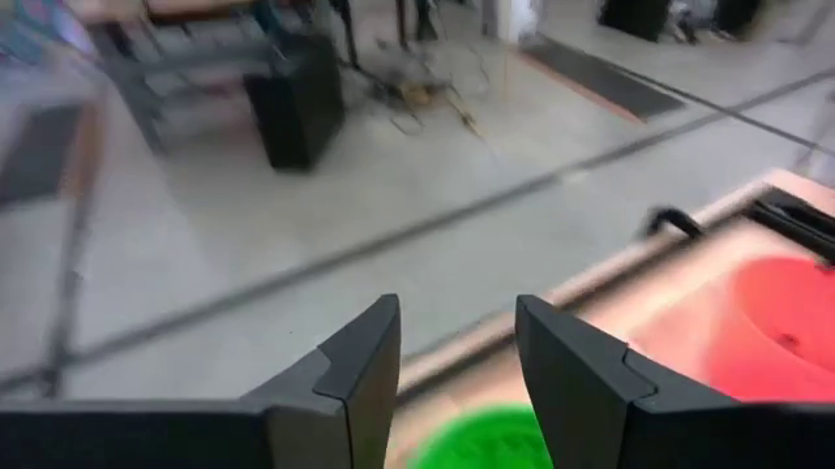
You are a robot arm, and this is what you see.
Q1. Find the distance between the green bucket @ column 491, row 438 and the camera. In inches, please. No need to be exact. Digits only.
A1. 13

Q2. Homework: given the wrist camera view, must the robot's hand move up or down to point directly at the green bucket @ column 491, row 438?
A2. down

Q3. Does the end effector need a leftward or rightward shift to align with the green bucket @ column 491, row 438?
A3. right

